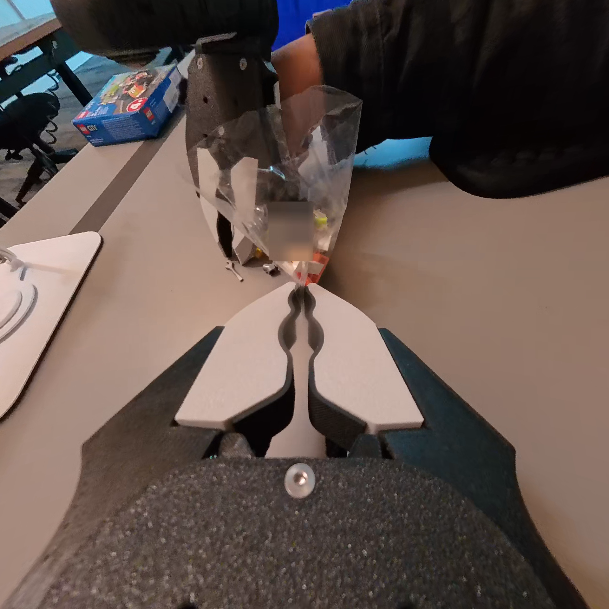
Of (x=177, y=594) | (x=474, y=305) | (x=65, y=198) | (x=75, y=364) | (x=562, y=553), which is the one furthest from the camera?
(x=65, y=198)

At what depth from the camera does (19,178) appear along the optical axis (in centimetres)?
222.6

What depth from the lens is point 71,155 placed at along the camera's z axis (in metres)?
1.906

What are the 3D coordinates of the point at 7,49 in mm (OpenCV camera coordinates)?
(-1323, -1136, 1138)

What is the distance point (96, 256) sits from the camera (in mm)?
298

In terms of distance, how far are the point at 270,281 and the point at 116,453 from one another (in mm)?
184

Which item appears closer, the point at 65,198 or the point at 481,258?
the point at 481,258

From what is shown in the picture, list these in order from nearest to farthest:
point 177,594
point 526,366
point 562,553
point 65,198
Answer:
point 177,594 → point 562,553 → point 526,366 → point 65,198

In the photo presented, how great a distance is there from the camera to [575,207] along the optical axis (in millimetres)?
209

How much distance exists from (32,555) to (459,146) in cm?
44.9

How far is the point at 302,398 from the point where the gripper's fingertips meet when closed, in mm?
80

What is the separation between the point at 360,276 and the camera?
215mm

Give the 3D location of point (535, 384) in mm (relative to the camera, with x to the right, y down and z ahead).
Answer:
(138, 48, 153)

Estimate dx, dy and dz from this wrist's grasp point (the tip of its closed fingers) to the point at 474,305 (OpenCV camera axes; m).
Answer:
(0.124, 0.010, 0.041)

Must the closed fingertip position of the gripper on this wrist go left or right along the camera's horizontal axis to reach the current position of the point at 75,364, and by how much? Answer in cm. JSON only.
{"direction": "left", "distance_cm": 20.1}

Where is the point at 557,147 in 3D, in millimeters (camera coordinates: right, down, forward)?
(216, -134, 218)

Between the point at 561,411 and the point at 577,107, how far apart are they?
23.5cm

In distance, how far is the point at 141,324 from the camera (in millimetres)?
234

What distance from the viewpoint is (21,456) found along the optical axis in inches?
7.53

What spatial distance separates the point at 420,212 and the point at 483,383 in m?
0.157

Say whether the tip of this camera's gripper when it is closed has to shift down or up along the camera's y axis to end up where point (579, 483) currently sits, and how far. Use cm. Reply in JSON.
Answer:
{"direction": "down", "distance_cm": 9.9}

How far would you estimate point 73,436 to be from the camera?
0.191 m

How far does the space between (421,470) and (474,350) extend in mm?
144

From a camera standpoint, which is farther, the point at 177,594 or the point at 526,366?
the point at 526,366

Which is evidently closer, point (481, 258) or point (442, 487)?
point (442, 487)

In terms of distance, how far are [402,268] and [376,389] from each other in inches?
6.38

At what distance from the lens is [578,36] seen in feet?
0.575
